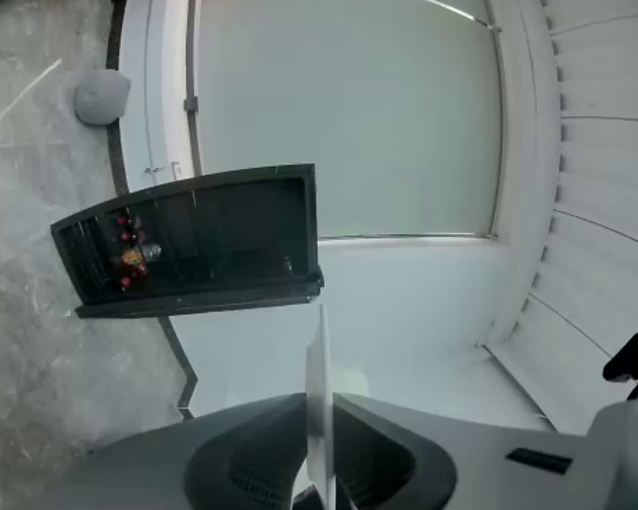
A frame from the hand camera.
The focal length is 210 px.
> Depth reading at the spot at pixel [504, 222], in metres? Answer in JSON.
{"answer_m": 1.40}
> Estimate how far the spot at pixel [333, 232] lies from the spot at pixel [504, 222] in the physical scene. Report lengths in metres. Answer in JSON.
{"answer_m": 1.41}
> Compute the depth of the spot at pixel [384, 115] in camera coordinates. Report lengths in metres. Answer in JSON.
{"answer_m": 1.09}
> Give an estimate of the distance between the spot at pixel [384, 115] and the spot at pixel [312, 97]. Report lengths in metres. Answer in JSON.
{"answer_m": 0.41}
> Which is farther out, the spot at pixel [457, 247] or the spot at pixel [312, 97]? Answer in JSON.
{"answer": "spot at pixel [457, 247]"}
> What distance is the spot at pixel [178, 326] from the camera at, in metres? Answer in JSON.
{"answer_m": 1.22}
> What distance separates the spot at pixel [333, 232] from the camera, in metres? Answer in JSON.
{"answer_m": 1.35}
> Looking at this photo, what's the depth of the spot at pixel [328, 248], in metres? Answer in JSON.
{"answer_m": 1.17}
